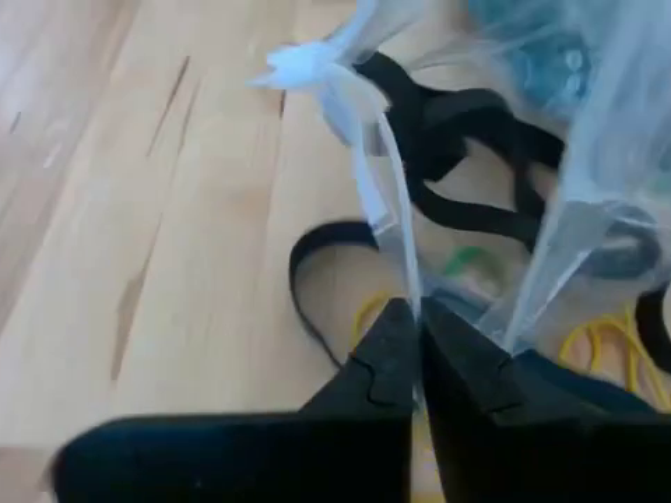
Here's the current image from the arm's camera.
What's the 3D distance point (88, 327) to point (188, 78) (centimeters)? Around 12.6 centimeters
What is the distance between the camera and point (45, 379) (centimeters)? Around 16.0 centimeters
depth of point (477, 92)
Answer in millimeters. Around 205 millimeters
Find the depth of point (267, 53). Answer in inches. Around 9.3 inches
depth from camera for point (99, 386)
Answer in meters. Around 0.159 meters
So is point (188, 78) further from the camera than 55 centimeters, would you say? No
